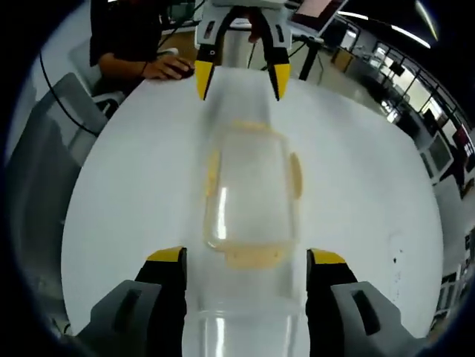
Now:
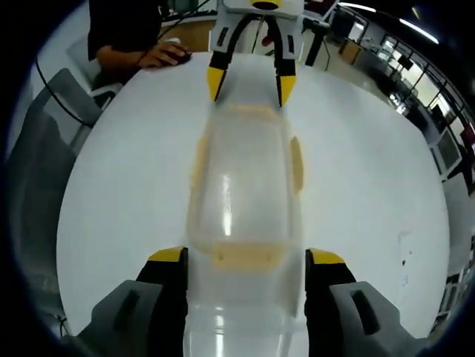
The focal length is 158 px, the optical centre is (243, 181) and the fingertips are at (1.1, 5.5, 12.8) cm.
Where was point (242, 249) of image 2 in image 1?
[249, 248]
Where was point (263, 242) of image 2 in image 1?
[267, 241]
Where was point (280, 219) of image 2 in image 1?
[282, 221]
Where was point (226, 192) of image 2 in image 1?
[232, 196]
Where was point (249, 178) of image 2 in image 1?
[252, 185]
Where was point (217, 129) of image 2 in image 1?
[223, 142]
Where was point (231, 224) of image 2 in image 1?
[238, 225]
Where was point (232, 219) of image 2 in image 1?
[238, 221]
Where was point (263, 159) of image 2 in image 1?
[264, 167]
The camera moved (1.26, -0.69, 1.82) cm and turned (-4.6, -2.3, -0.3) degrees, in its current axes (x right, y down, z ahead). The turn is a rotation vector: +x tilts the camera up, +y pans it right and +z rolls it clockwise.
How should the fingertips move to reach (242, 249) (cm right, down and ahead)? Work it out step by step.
In image 1: (249, 248)
Lens distortion: small
Corrected for the turn = (249, 248) rotated by (4.6, 2.3, 0.3) degrees = (255, 234)
Parallax in y = 234 − 249 = -15 px
Pixels from centre = 234 − 181 = 53 px
Depth = (focal length × move down − pixels from centre × move ahead) / parallax = (158 × (-0.69) − 53 × 1.82) / (-15) = (-109.02 − 96.46) / (-15) = -205.48 / (-15) = 13.7 cm
Right of the camera ≈ -0.2 cm
Down from the camera ≈ 6.4 cm
From the fingertips = (right, down, depth) − fingertips = (-0.2, 6.4, 13.7) − (1.1, 5.5, 12.8) = (-1.3, 0.9, 0.9) cm
Would the fingertips close on that exact spot? maybe
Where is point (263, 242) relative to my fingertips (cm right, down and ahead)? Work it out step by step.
In image 1: (267, 241)
Lens distortion: too large to triangulate
Depth ≈ 14.2 cm
Right of the camera ≈ 1.8 cm
Down from the camera ≈ 5.8 cm
From the fingertips = (right, down, depth) − fingertips = (1.8, 5.8, 14.2) − (1.1, 5.5, 12.8) = (0.7, 0.3, 1.4) cm
Would the fingertips close on that exact spot? maybe
